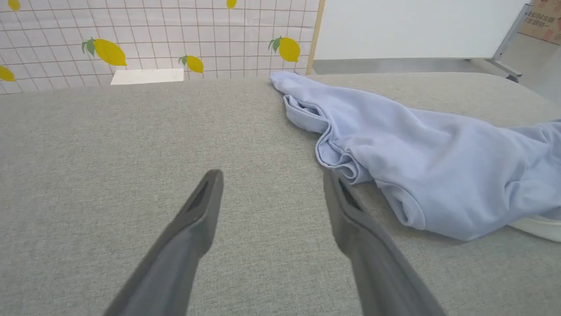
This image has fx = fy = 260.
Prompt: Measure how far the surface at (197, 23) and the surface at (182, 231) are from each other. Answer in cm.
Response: 86.6

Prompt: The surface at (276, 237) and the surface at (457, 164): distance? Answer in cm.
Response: 17.7

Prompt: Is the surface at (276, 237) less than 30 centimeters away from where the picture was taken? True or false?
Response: True

